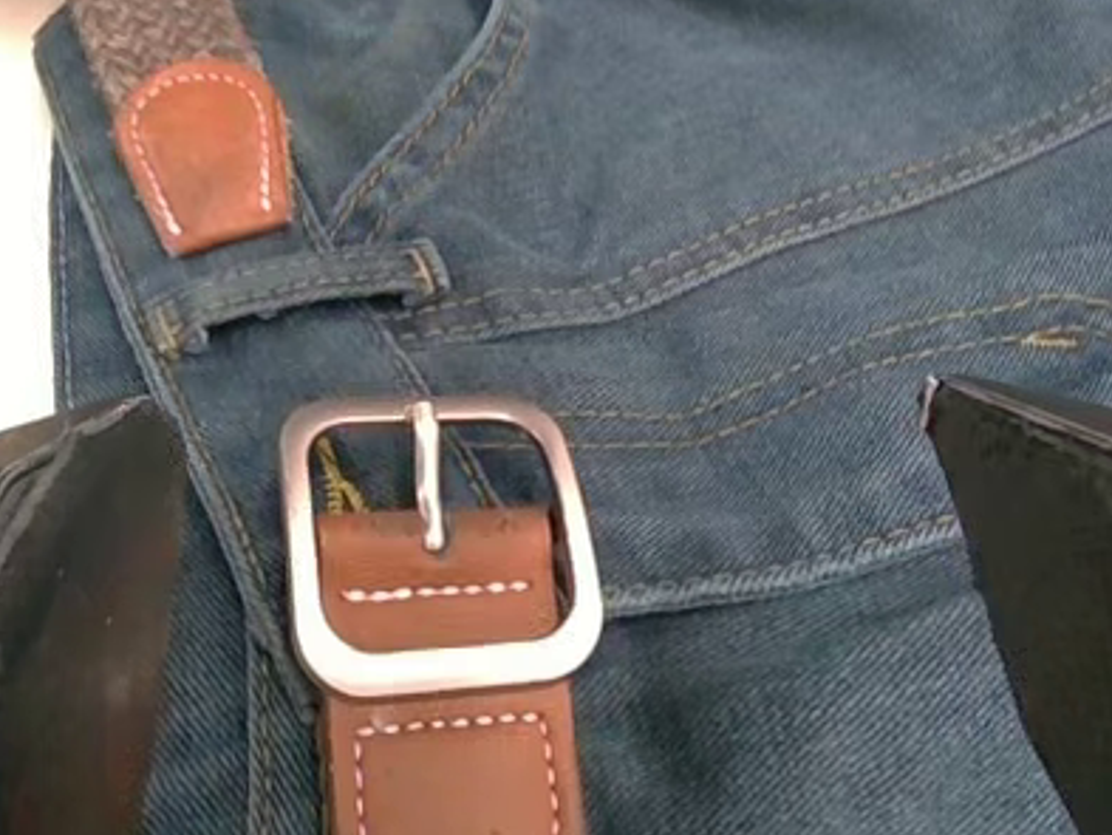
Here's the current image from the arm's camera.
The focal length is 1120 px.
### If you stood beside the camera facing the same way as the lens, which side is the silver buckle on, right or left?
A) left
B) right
A) left

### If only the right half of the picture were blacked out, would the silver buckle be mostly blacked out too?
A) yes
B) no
B) no

